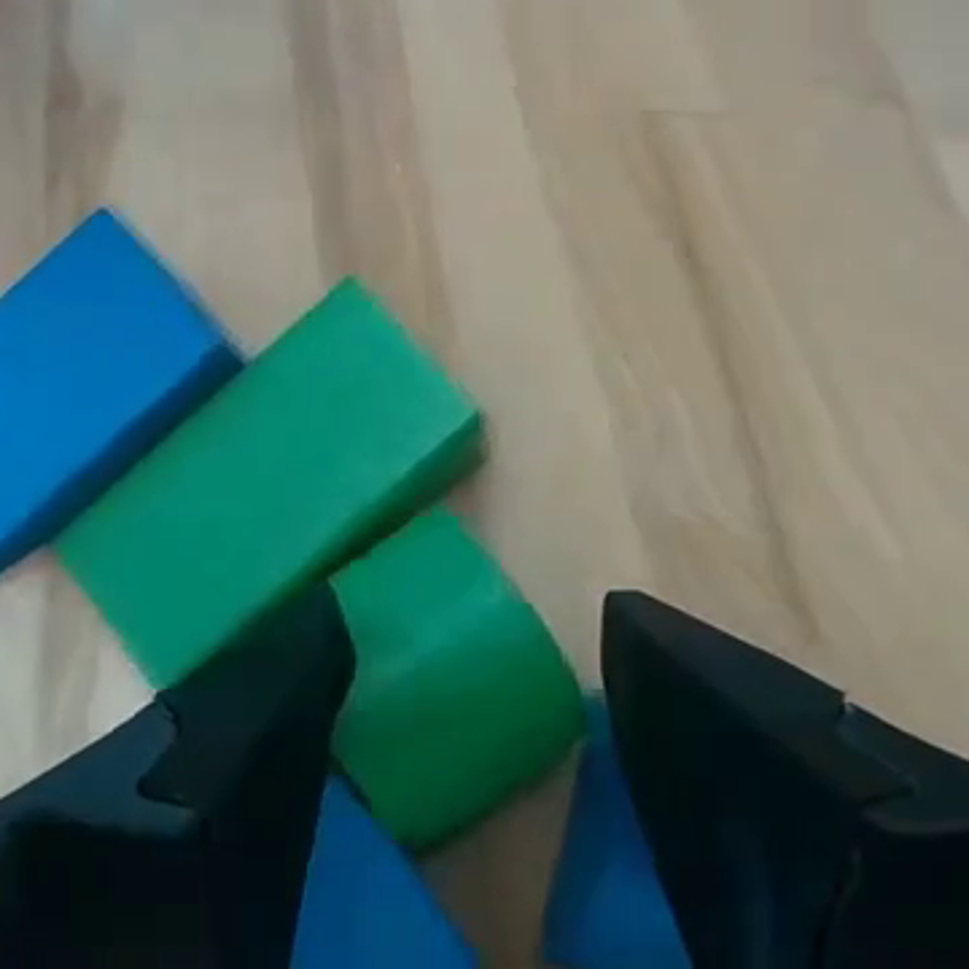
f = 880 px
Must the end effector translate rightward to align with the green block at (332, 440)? no
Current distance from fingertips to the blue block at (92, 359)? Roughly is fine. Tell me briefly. 61 millimetres in a straight line.
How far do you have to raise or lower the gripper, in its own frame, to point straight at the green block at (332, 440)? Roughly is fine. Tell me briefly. Roughly 22 millimetres up.
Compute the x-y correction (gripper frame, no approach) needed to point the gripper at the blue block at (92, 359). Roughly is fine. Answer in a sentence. It's 48 millimetres left and 32 millimetres up.
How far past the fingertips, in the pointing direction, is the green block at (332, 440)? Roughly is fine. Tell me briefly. Close to 18 millimetres.
